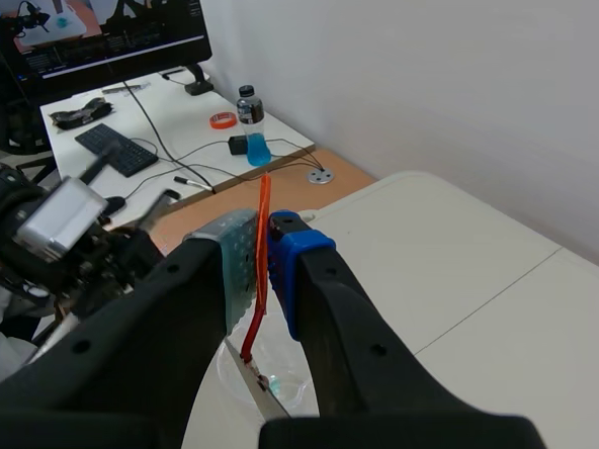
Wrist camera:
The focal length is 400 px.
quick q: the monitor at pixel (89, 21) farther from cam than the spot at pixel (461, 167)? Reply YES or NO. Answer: YES
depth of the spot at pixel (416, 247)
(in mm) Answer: 549mm.
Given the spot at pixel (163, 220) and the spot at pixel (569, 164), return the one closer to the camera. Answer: The spot at pixel (569, 164), it seems.
